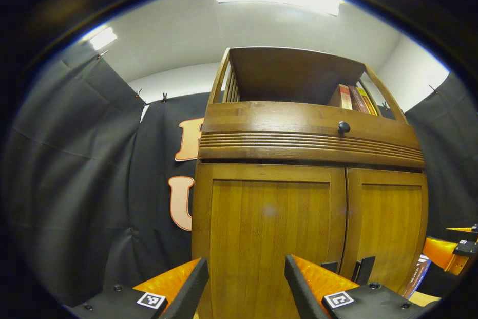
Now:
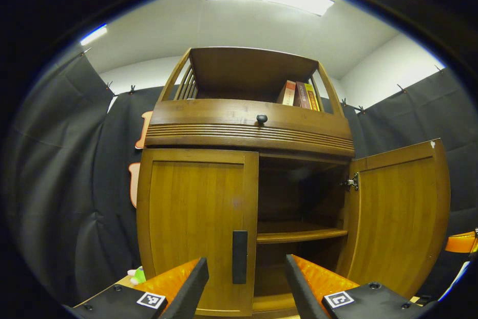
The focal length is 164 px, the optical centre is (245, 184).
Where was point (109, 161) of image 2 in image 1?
[145, 173]
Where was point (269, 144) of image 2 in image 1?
[353, 157]
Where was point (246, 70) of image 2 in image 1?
[292, 73]
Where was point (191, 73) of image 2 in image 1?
[233, 76]
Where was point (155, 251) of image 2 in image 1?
[216, 286]
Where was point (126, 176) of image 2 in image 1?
[166, 190]
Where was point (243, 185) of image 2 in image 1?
[329, 208]
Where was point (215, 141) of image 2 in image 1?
[294, 153]
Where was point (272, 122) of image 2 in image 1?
[352, 131]
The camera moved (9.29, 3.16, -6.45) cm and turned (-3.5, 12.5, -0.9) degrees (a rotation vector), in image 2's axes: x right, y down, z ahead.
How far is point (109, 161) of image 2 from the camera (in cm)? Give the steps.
In image 1: (145, 173)
Lens distortion: too large to triangulate
Estimated depth ≈ 74.2 cm
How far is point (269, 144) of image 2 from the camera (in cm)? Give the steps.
In image 1: (353, 157)
Lens distortion: too large to triangulate
Estimated depth ≈ 36.5 cm
